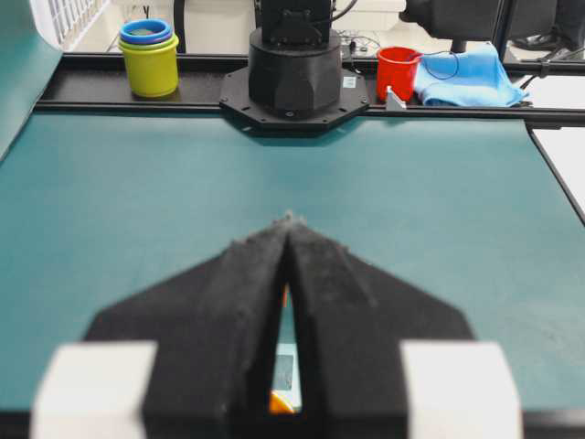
Could you estimate how far the red cup near [398, 72] is from the camera in cm? Number only. Answer: 84.6
Compute the depth of the blue cloth near [462, 77] in camera coordinates. (Unit: cm) Number only. Answer: 91.7
Estimate depth: the spot at pixel [354, 105]. (Unit: cm) Number only. Answer: 81.0
Of the two, the spot at pixel [272, 155] and the spot at pixel [355, 229], which one is farther back? Answer: spot at pixel [272, 155]
